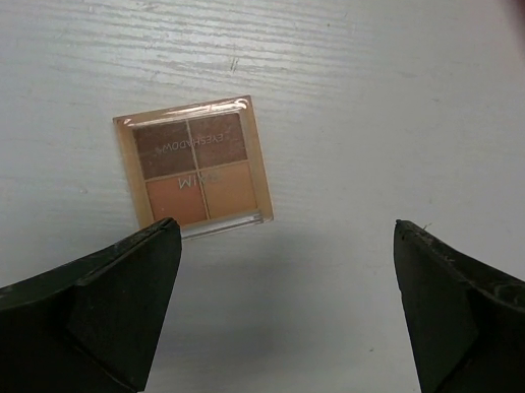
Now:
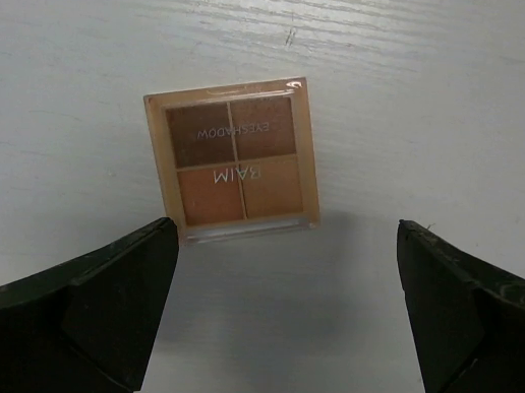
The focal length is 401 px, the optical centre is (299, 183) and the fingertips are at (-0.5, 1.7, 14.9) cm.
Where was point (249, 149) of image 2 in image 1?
[207, 158]
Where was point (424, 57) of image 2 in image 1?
[342, 75]
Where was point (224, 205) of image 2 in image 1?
[189, 208]
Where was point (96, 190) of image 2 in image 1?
[69, 206]
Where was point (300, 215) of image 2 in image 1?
[255, 212]
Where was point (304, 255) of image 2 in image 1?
[261, 248]
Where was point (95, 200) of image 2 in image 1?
[68, 215]
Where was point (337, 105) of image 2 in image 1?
[277, 117]
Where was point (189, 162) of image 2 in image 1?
[156, 173]
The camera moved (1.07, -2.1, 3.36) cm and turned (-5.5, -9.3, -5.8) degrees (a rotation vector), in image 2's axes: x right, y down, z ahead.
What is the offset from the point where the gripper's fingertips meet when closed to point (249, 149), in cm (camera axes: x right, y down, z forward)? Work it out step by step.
In image 1: (207, 158)
Lens distortion: small
Without the rotation = (207, 158) rotated by (5.5, 9.3, 5.8) degrees = (278, 114)
Parallax in y = 114 - 149 = -35 px
Pixels from centre = 114 - 183 = -69 px
Depth = (focal length · move down - pixels from centre · move ahead) / parallax = (401 · (-2.1) - (-69) · 3.36) / (-35) = (-842.1 - (-231.84)) / (-35) = -610.26 / (-35) = 17.4 cm
Right of the camera = (x - centre x) · depth / focal length = (249 - 299) · 17.4 / 401 = -2.2 cm
Down from the camera = (y - centre y) · depth / focal length = (149 - 183) · 17.4 / 401 = -1.5 cm
From the fingertips = (right, down, depth) - fingertips = (-2.2, -1.5, 17.4) - (-0.5, 1.7, 14.9) = (-1.7, -3.2, 2.5) cm
Is that point where the fingertips would close? no
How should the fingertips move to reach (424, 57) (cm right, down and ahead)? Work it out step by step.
In image 1: (342, 75)
Lens distortion: small
Without the rotation = (342, 75) rotated by (5.5, 9.3, 5.8) degrees = (426, 37)
Parallax in y = 37 - 57 = -20 px
Pixels from centre = 37 - 183 = -146 px
Depth = (focal length · move down - pixels from centre · move ahead) / parallax = (401 · (-2.1) - (-146) · 3.36) / (-20) = (-842.1 - (-490.56)) / (-20) = -351.54 / (-20) = 17.6 cm
Right of the camera = (x - centre x) · depth / focal length = (424 - 299) · 17.6 / 401 = 5.5 cm
Down from the camera = (y - centre y) · depth / focal length = (57 - 183) · 17.6 / 401 = -5.5 cm
From the fingertips = (right, down, depth) - fingertips = (5.5, -5.5, 17.6) - (-0.5, 1.7, 14.9) = (6.0, -7.2, 2.7) cm
Is that point where the fingertips would close? no
